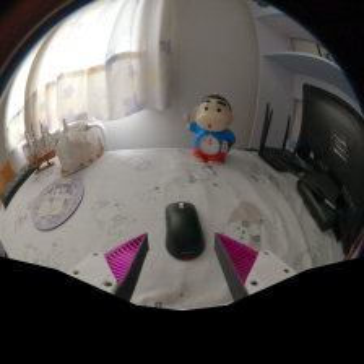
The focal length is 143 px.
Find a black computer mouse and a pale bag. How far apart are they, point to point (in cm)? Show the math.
Black computer mouse: at (184, 230), depth ≈ 23.4 cm
Pale bag: at (79, 148), depth ≈ 37.9 cm
Offset in the image plane ≈ 40.6 cm
Depth offset = 37.9 − 23.4 = 14.5 cm
Total distance = √(offset in the image plane² + depth offset²) = √(40.6² + 14.5²) = 43.1 cm
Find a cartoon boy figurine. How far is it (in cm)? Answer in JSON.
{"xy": [211, 130], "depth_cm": 38.9}
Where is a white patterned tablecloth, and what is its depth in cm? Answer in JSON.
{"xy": [130, 192], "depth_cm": 33.7}
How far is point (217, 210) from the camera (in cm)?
30.4
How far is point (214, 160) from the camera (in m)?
0.452
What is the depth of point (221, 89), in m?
0.593
